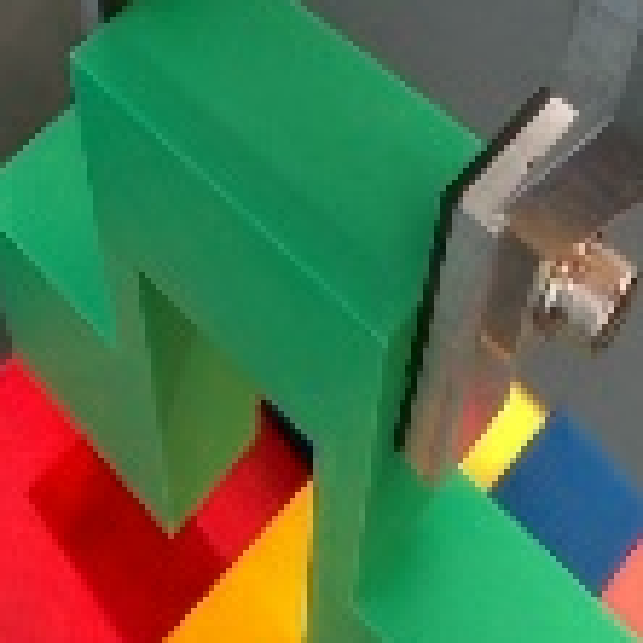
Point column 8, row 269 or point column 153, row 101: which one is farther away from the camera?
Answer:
Point column 8, row 269.
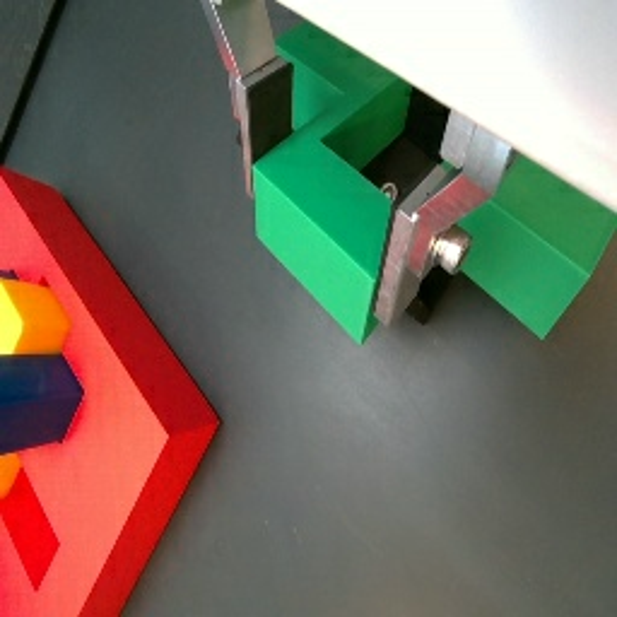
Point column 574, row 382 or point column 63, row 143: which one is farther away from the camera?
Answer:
Point column 63, row 143.
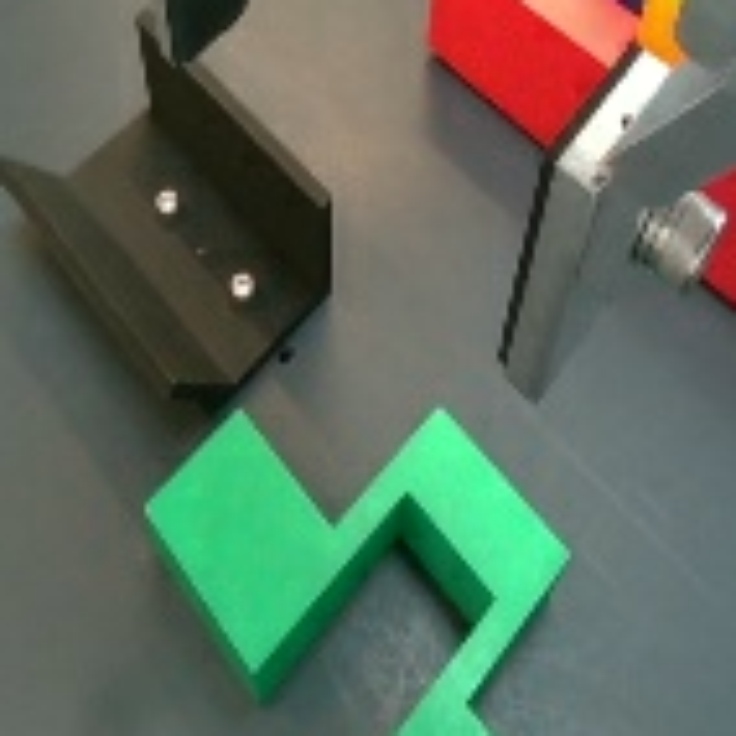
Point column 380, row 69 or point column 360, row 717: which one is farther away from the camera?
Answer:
Point column 380, row 69.
